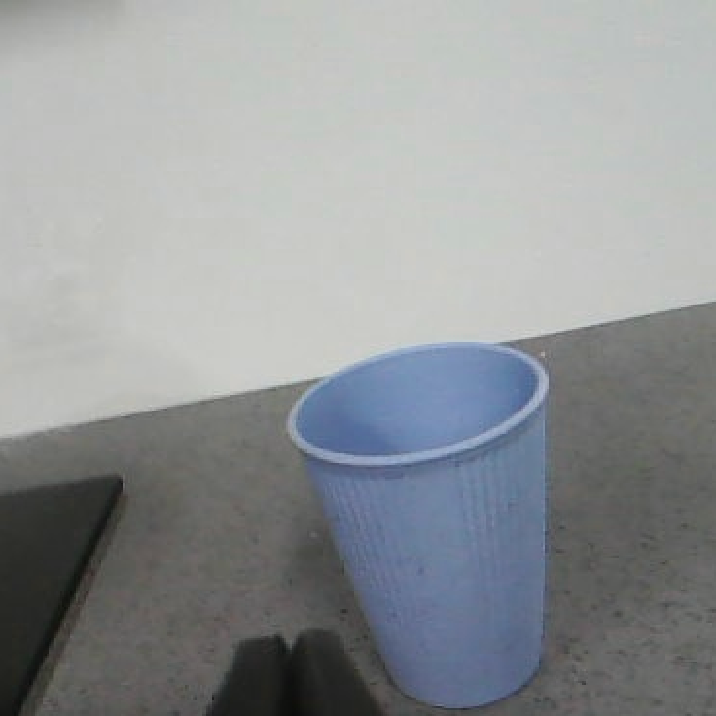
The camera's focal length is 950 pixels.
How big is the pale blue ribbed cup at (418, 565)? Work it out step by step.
True size ≈ 12.2 cm
Edges: (418, 347), (418, 699)
Size in pixels = 699 − 347 = 352 px
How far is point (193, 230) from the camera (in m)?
0.564
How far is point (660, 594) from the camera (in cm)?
35.2
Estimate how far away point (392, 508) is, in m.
0.276
